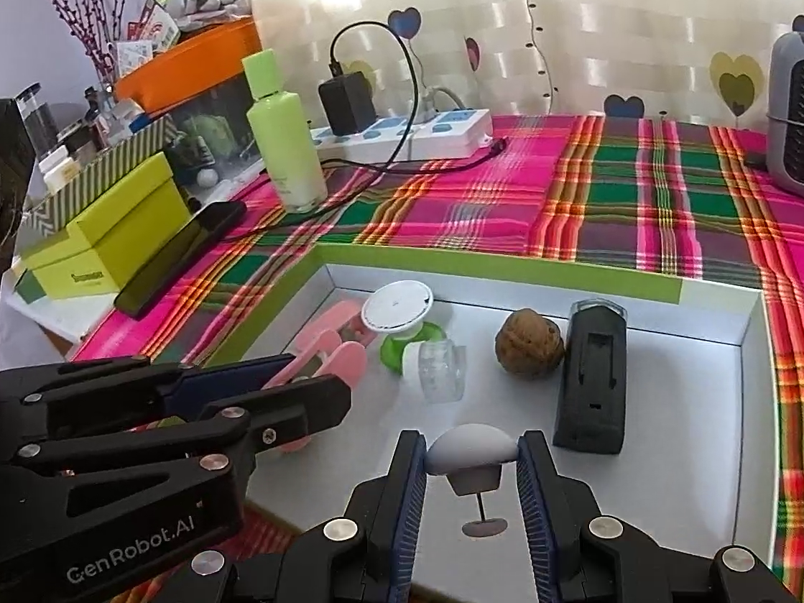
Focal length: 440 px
If the robot picked up the white mushroom-shaped suction hook and set it down at the walnut, would the object move farther from the camera or closer to the camera?
A: closer B: farther
Answer:
B
is the walnut less than 0.067 meters across
A: No B: Yes
Answer:
B
To get to the white mushroom-shaped suction hook, what vertical direction in the photo does the walnut need to move in?
A: up B: down
Answer:
B
